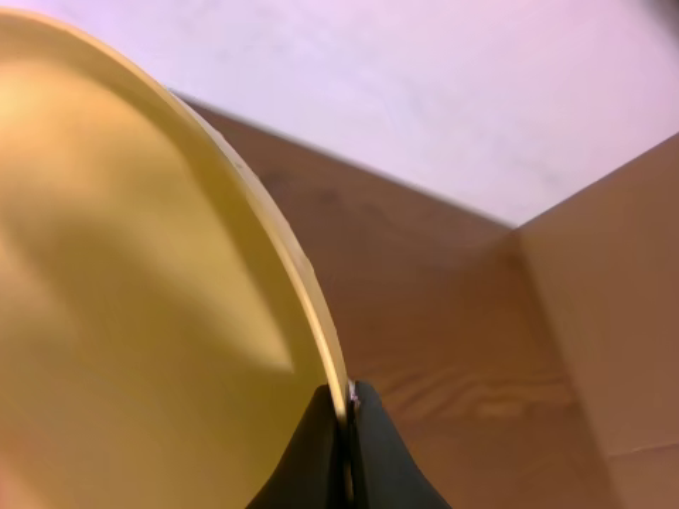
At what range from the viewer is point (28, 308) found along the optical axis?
14.2 centimetres

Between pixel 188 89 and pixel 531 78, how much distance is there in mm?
426

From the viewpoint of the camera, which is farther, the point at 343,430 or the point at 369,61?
the point at 369,61

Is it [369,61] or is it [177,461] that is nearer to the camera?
[177,461]

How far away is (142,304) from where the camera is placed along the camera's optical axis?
5.02 inches

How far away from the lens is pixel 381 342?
1.766 ft

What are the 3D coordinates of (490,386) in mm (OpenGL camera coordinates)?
(204, -179, -623)

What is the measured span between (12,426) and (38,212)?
0.074 metres

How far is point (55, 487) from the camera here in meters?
0.148

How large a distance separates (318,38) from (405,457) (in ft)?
1.661

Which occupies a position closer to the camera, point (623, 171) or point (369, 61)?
point (369, 61)

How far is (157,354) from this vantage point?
0.419ft

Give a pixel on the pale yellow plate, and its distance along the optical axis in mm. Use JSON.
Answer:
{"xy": [84, 269], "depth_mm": 133}

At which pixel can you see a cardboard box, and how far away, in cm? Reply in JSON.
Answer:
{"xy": [676, 283], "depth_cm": 69.3}

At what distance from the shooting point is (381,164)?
2.266 ft

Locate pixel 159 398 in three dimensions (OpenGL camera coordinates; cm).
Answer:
(-5.1, -4.1, -12.9)

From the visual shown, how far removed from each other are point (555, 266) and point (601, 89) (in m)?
0.332

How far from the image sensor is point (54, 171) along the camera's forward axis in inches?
5.13

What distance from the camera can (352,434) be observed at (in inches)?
2.83
